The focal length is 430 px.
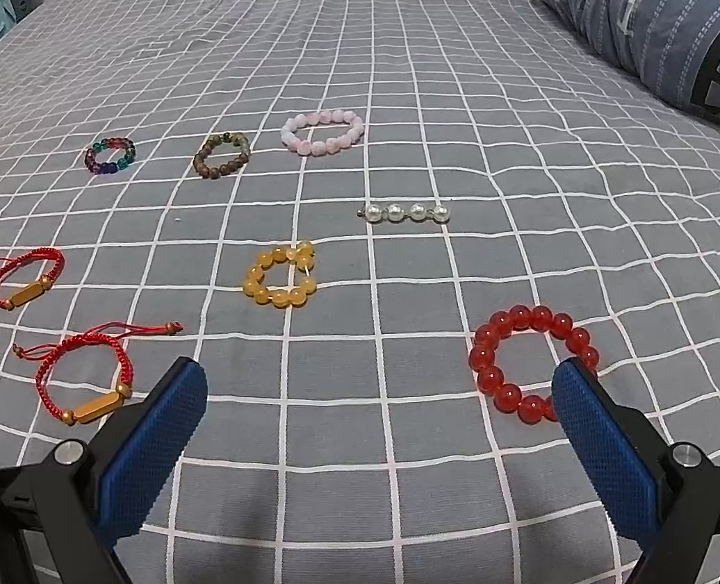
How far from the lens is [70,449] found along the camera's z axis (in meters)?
0.07

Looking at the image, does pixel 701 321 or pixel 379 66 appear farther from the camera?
pixel 379 66

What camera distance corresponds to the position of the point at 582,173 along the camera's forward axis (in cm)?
31.1

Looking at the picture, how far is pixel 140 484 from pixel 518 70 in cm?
57.1

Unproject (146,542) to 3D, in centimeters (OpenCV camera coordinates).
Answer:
(-9.5, 11.4, 15.0)

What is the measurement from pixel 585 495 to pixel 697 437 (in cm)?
7.8

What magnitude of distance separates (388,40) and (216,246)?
462 millimetres

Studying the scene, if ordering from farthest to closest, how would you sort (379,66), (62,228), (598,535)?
1. (379,66)
2. (62,228)
3. (598,535)

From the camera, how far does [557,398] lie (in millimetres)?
109

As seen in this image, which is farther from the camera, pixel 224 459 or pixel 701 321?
pixel 701 321

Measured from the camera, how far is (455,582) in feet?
0.47

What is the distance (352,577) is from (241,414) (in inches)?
3.69

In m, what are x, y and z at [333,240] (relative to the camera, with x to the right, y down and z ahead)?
(-0.017, -0.033, 0.273)

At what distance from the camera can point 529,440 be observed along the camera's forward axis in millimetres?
185

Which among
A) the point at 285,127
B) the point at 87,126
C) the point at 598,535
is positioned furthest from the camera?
the point at 87,126

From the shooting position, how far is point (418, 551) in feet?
0.50

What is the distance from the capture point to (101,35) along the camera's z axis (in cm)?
67.6

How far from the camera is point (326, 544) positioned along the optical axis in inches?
6.15

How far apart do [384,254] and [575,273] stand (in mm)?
124

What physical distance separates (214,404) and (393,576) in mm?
117

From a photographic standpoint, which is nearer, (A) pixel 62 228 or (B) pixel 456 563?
(B) pixel 456 563

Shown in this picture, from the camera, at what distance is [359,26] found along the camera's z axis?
59.9 centimetres

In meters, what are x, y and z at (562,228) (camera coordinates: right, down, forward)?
(0.143, -0.042, 0.276)
